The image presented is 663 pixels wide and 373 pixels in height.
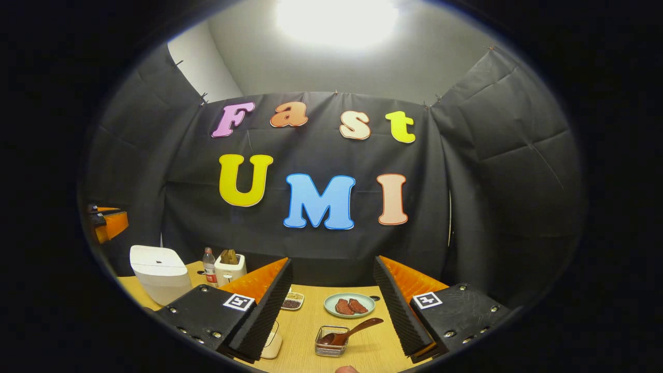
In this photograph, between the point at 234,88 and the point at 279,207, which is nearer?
the point at 279,207

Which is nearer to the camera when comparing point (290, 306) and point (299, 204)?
point (290, 306)

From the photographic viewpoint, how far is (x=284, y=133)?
0.871 meters

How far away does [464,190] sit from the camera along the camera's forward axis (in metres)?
0.670

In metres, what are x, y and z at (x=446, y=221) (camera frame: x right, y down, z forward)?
(0.627, 0.204, 0.752)

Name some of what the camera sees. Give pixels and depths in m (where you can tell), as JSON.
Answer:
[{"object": "wire chopstick holder", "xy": [331, 342]}, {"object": "wooden spoon", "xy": [357, 328]}, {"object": "small container", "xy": [272, 343]}, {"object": "toaster", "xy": [230, 267], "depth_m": 0.482}, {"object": "bottle", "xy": [209, 265], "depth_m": 0.466}, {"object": "rice cooker", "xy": [160, 278]}]

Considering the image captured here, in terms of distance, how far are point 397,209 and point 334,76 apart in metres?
1.990

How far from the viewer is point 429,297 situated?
0.198 ft

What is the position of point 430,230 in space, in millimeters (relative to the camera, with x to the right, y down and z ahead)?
(526, 248, 760)

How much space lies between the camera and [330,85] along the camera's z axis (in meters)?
1.847

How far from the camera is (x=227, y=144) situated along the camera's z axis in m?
0.827

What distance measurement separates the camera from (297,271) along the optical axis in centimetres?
71.1

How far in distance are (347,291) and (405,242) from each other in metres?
0.408

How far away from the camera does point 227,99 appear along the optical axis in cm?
90.0

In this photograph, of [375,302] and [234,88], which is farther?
[234,88]

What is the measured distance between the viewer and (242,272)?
50.7 cm

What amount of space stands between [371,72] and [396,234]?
2005 mm

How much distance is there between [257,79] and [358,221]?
8.604 feet
